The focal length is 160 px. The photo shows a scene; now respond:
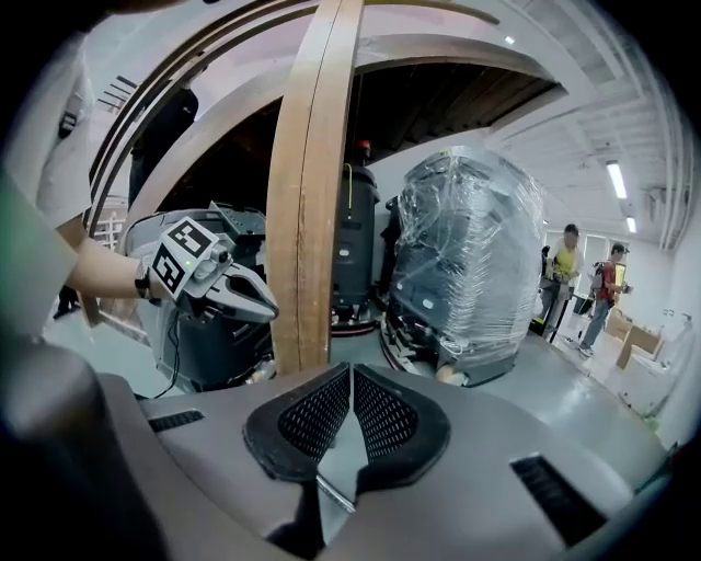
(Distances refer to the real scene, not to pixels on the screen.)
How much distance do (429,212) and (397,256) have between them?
31.8 cm

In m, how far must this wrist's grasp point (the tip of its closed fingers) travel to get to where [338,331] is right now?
0.944

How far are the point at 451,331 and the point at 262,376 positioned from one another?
30.79 inches

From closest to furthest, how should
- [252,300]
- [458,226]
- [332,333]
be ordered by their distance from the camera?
[252,300], [458,226], [332,333]

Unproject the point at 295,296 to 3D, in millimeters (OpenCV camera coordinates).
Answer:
(-133, 32, 373)

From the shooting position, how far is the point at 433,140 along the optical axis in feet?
4.768

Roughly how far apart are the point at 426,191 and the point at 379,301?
1.094 metres

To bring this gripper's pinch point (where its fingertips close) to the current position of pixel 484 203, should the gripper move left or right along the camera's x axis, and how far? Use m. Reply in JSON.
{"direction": "right", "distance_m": 0.471}

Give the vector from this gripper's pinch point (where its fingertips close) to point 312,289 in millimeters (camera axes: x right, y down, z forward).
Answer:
(-84, -37, 265)

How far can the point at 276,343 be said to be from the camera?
403 millimetres

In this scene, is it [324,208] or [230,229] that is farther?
[230,229]

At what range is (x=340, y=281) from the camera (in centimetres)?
98.5

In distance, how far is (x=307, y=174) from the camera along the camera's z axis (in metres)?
0.307

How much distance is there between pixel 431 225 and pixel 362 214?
1.376ft

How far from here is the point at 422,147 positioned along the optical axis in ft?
4.836

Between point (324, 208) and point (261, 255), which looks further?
point (261, 255)

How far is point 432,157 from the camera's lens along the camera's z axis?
0.541m

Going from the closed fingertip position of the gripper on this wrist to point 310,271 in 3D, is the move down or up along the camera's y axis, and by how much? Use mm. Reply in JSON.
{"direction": "up", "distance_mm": 78}

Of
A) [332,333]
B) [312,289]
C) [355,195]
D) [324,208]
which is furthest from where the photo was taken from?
[332,333]

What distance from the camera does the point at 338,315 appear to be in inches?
43.00

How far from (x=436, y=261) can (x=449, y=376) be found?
50.6 cm

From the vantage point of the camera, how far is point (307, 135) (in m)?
0.283

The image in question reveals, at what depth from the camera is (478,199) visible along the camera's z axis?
1.522 feet

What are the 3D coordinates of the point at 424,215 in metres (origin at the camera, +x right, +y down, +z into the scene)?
(0.310, -0.290, 0.650)

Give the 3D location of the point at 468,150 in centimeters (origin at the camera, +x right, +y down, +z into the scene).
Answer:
(41.2, -47.0, 42.2)

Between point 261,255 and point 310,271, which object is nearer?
point 310,271

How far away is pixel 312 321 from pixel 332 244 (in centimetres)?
19.0
